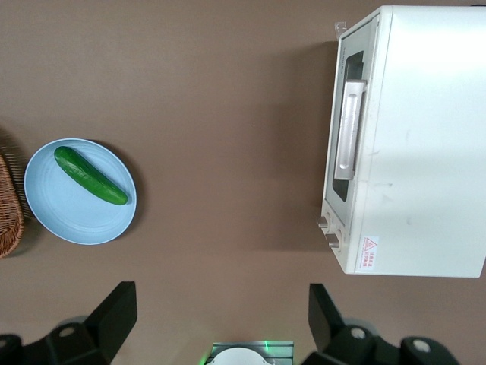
Prompt: Is the silver bar handle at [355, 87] beyond where the jaws end up after a 0.1 metres advance along their pointing direction?
Response: Yes.

Prompt: Find the gripper displacement, left-right and up-down in the camera view, that aligns it with the silver bar handle. [metres]
Response: Right 0.148 metres, up 0.146 metres.

